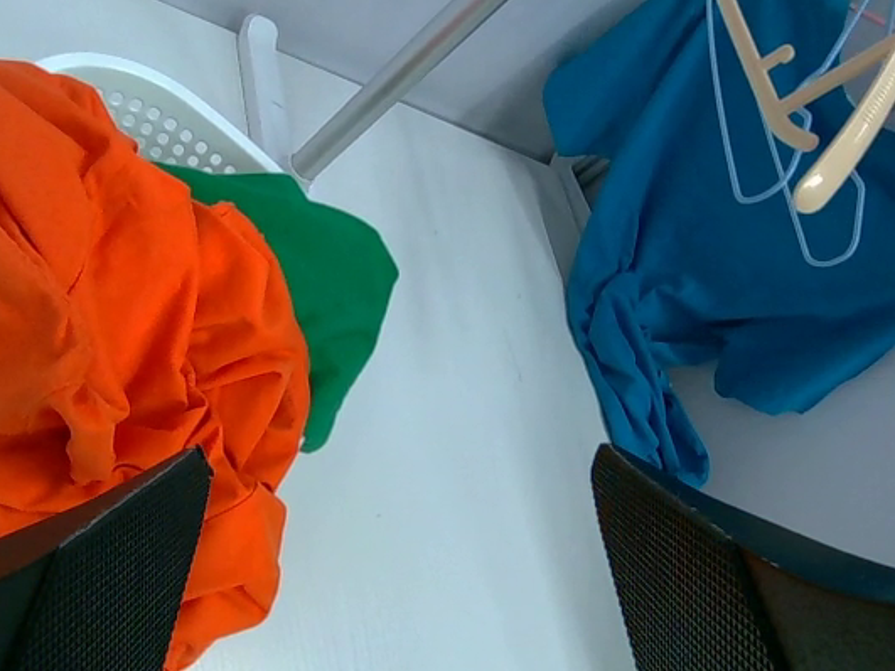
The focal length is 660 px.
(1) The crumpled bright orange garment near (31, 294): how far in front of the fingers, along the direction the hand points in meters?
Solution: approx. 0.084 metres
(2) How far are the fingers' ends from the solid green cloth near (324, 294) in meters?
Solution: approx. 0.265 metres
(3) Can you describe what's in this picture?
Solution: Orange and green cloths spill from a white basket on a white surface, with blue fabric and plastic hangers to the right, a metal pole at the top, and dark gripper fingers at the bottom.
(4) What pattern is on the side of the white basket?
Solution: Rows of round holes
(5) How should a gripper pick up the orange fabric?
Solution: Pinch a raised fold and lift slowly so that it doesn't drag the cloth beneath it along.
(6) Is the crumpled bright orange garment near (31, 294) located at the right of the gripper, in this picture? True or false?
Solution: false
